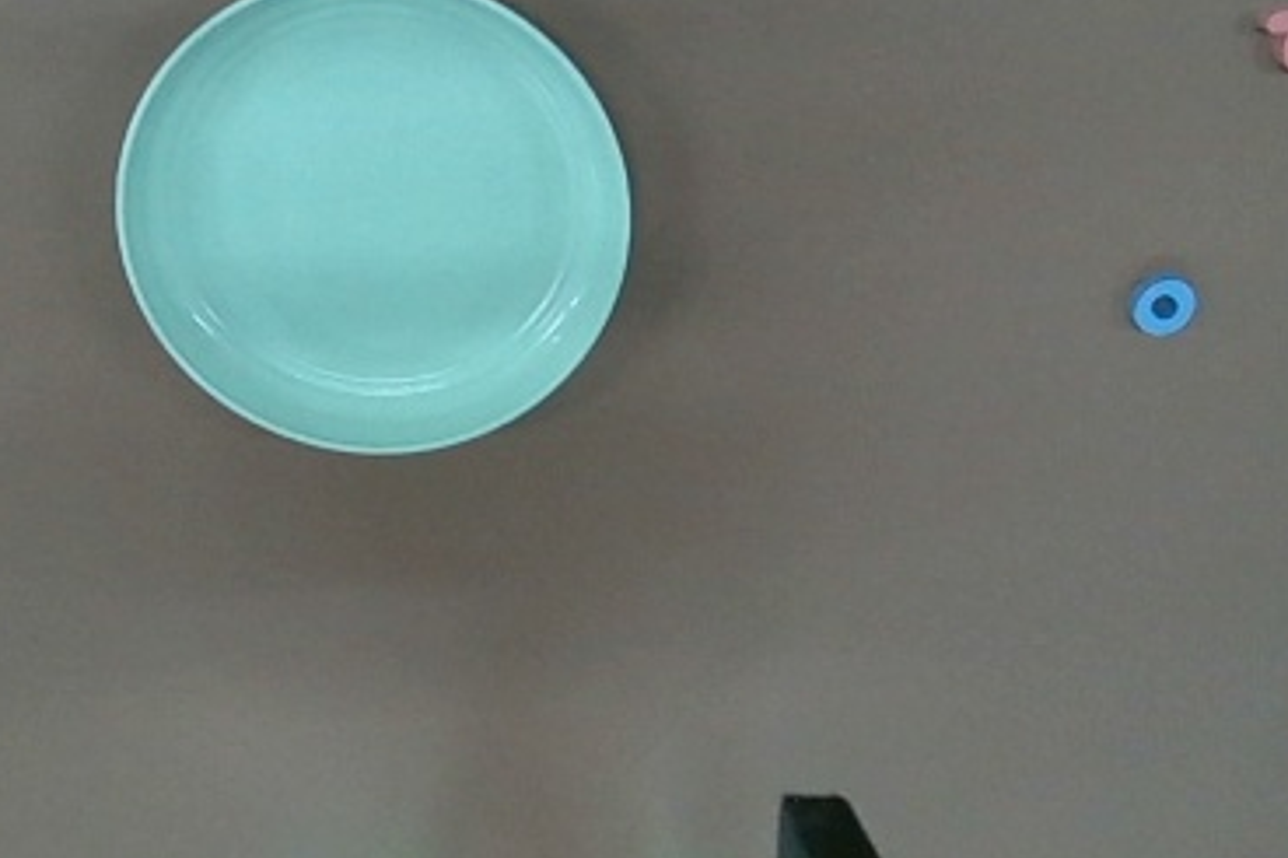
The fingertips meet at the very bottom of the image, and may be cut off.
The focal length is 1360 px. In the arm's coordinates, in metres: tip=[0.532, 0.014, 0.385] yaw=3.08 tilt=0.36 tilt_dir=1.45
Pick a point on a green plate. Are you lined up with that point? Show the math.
Green plate: at (369, 176)
Where the gripper would land: (460, 38)
Gap right in the image ≈ -0.038 m
Gap up in the image ≈ -0.055 m
Image right, in the arm's axes = (cos(yaw), sin(yaw)) = (cos(3.08), sin(3.08)) = (-0.998, 0.062)
Image up, in the arm's axes = (-sin(yaw), cos(yaw)) = (-0.062, -0.998)
Move = gap right × image right + gap up × image up = -0.038 × (-0.998, 0.062) + (-0.055) × (-0.062, -0.998) = (0.041, 0.053) m
New position = tip + move = (0.532, 0.014) + (0.041, 0.053) = (0.573, 0.067) m
Length of the move = √(0.041² + 0.053²) = 0.067 m
Lined up (within 0.02 m)? 0.067 ≥ 0.02, so no
